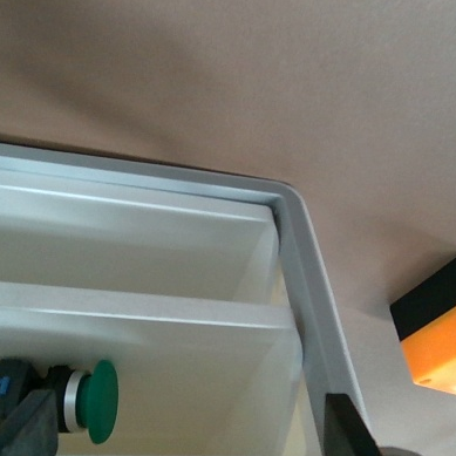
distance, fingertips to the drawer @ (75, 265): 13.9 centimeters
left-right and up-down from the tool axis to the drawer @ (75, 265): 7.5 centimeters to the left, then 4.2 centimeters up
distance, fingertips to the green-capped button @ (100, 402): 6.5 centimeters
